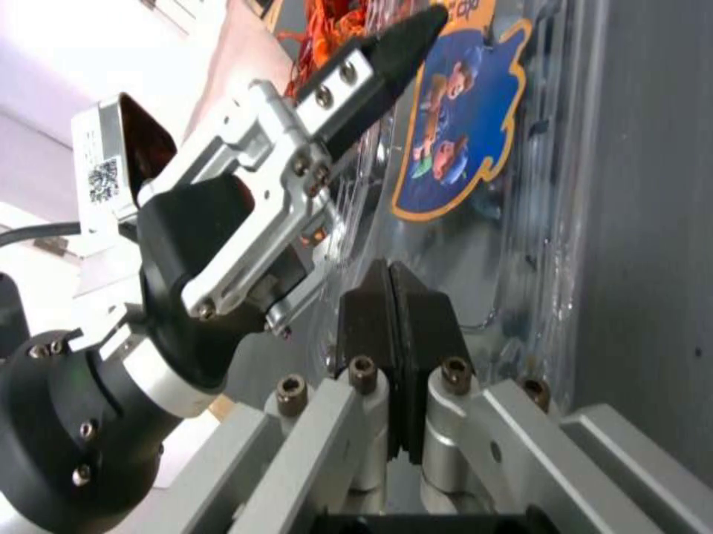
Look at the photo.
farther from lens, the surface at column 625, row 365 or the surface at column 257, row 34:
The surface at column 257, row 34.
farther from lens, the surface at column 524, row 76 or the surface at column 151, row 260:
The surface at column 524, row 76.
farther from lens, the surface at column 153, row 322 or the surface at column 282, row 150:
The surface at column 153, row 322.
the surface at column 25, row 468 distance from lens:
4.7 inches.
